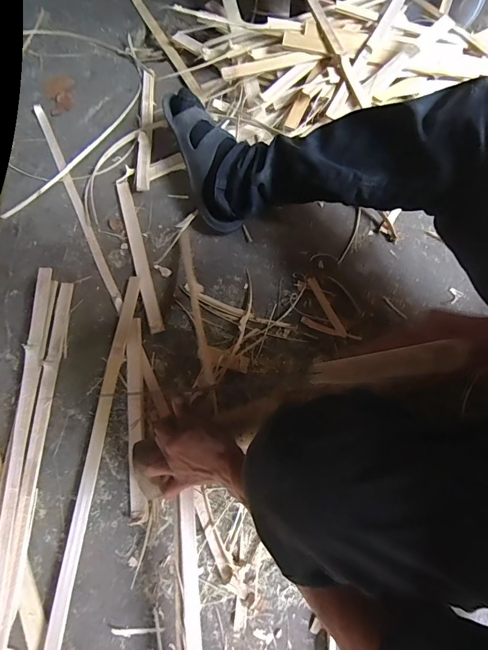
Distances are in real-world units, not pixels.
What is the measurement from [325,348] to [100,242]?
426 millimetres

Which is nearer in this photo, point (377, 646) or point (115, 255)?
point (377, 646)

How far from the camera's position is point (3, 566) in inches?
19.01

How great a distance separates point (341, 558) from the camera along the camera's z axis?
0.667ft

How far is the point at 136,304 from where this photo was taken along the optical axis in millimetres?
600

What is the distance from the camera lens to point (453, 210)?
16.69 inches

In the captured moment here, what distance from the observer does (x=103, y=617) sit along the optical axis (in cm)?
48.3

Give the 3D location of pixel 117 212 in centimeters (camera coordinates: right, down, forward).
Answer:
(-22.8, -20.2, 66.2)

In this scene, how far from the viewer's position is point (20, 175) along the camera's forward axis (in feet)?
2.26

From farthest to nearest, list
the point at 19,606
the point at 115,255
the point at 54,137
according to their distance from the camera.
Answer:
the point at 54,137, the point at 115,255, the point at 19,606

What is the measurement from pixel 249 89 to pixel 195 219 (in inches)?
10.91

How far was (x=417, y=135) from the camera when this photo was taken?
421mm

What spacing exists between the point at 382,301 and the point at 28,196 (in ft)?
2.15

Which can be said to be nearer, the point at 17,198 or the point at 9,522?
the point at 9,522

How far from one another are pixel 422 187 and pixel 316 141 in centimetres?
16.7

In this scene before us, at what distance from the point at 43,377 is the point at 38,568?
25.9 cm

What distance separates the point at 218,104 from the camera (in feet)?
2.27

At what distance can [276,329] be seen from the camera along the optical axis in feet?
1.90

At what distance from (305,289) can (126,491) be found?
40.6cm

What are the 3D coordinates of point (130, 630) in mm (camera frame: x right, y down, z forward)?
(-147, 396, 477)

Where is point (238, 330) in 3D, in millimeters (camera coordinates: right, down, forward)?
(-8, 8, 582)

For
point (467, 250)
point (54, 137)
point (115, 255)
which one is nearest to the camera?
point (467, 250)

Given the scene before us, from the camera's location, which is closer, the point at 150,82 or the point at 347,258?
the point at 347,258
